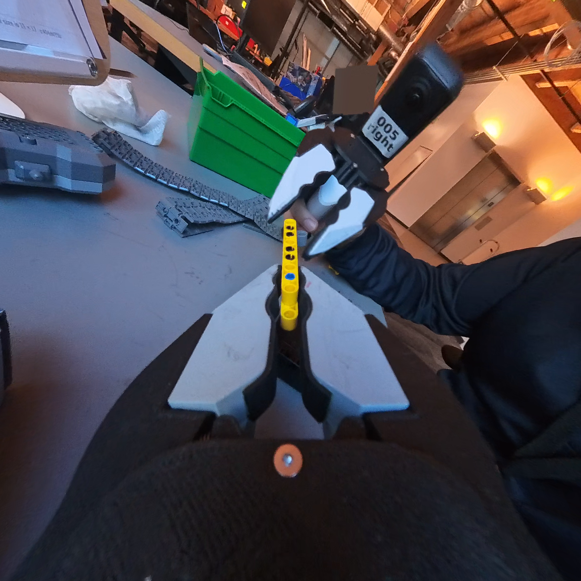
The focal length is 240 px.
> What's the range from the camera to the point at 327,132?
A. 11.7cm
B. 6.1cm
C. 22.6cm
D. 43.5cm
C
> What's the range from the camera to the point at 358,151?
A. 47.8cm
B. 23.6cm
B
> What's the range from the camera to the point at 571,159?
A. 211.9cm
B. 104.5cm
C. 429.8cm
C
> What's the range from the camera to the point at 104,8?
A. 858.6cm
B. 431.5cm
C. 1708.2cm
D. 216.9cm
D
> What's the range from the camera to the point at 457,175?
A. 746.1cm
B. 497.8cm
B
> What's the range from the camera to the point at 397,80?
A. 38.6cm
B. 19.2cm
B
